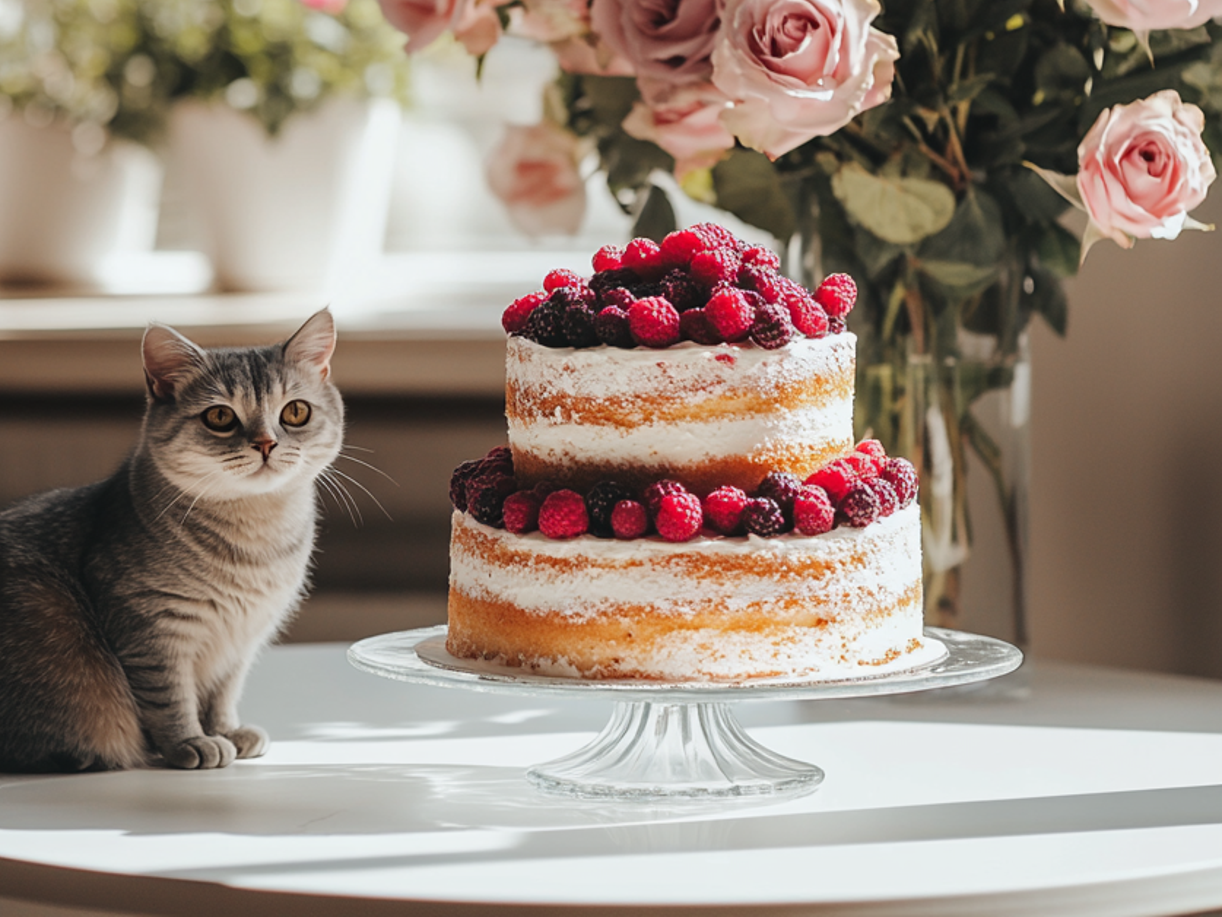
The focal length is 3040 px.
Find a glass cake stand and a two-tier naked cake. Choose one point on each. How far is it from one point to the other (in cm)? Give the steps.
Glass cake stand: pixel (678, 717), depth ~ 148.5 cm
Two-tier naked cake: pixel (683, 482), depth ~ 141.3 cm
Offset across the image ~ 12.2 cm
Depth offset = 148.5 - 141.3 = 7.2 cm
Straight-line distance = sqrt(offset across the image**2 + depth offset**2) = sqrt(12.2**2 + 7.2**2) = 14.2 cm
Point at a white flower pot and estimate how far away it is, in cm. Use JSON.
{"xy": [289, 190], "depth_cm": 228.2}
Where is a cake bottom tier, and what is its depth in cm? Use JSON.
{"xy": [688, 600], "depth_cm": 137.6}
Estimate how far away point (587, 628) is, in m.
1.385
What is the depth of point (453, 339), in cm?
212.2
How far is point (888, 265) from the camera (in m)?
1.683
